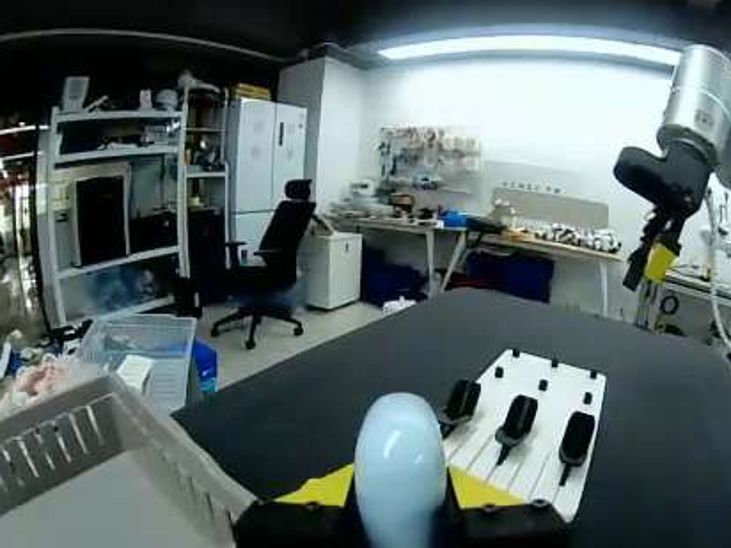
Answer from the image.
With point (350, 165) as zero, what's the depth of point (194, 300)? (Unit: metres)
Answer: -1.25 m
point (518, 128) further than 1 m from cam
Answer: yes
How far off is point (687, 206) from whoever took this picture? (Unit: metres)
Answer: 0.29 m
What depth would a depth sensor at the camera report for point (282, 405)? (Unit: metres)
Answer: 0.39 m
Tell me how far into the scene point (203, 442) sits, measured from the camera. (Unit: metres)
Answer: 0.32 m
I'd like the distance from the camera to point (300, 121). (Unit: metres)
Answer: 3.60 m
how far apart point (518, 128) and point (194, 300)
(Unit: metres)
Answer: 3.15 m
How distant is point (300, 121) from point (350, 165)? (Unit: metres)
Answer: 0.78 m
